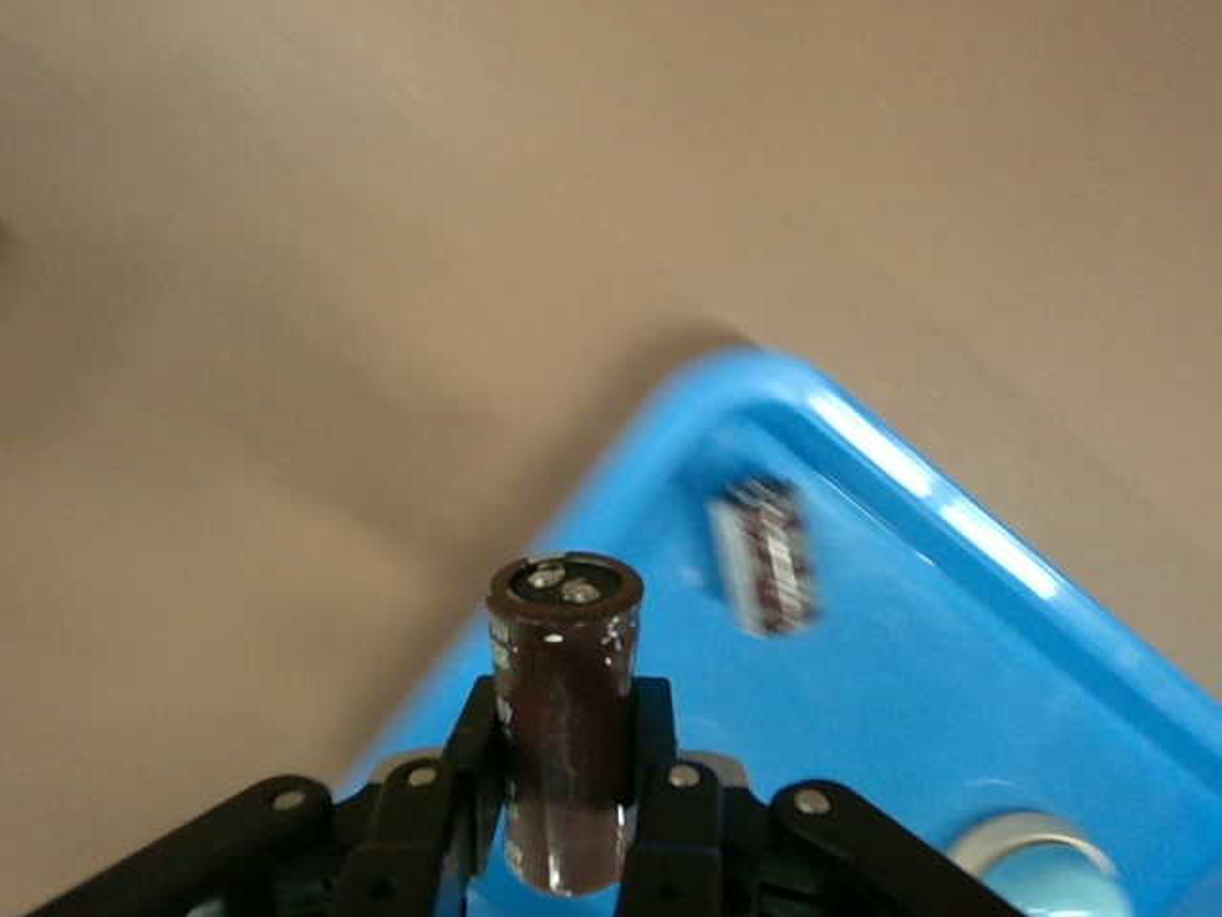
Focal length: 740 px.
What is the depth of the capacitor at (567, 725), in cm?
13.4
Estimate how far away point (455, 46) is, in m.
0.229
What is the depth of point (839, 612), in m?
0.270
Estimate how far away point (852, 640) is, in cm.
27.2
